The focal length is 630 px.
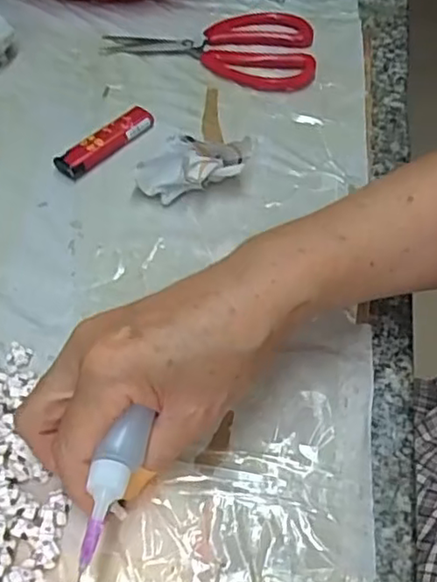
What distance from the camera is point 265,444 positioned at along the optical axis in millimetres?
314

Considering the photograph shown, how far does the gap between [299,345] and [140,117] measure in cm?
21.0

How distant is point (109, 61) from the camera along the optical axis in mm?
517

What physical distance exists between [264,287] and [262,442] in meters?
0.089

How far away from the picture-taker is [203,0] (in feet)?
1.940

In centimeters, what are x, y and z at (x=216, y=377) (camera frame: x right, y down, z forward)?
(0.0, 3.8, 26.7)

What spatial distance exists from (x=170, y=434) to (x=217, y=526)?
0.177ft

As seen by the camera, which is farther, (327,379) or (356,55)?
(356,55)

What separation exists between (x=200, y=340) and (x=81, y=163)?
21.4 cm

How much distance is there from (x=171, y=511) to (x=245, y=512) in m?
0.036

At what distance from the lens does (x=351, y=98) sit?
0.495 meters

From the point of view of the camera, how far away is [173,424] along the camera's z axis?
0.274 meters

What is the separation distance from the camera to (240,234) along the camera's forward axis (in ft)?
1.316

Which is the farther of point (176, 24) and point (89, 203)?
point (176, 24)

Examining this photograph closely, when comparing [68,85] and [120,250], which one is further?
[68,85]

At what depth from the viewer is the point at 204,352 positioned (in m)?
0.262

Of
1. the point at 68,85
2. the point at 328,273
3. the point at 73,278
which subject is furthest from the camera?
the point at 68,85

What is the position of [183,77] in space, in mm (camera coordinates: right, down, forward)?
(-25, -163, 501)

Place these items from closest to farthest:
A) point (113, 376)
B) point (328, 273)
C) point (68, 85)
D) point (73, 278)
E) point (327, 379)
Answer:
point (113, 376)
point (328, 273)
point (327, 379)
point (73, 278)
point (68, 85)

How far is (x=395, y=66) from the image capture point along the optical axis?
0.531 m

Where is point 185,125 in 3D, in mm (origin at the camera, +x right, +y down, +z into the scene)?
(-23, -118, 465)

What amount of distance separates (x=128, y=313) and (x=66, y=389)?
4.2cm

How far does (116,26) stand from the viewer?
546 millimetres
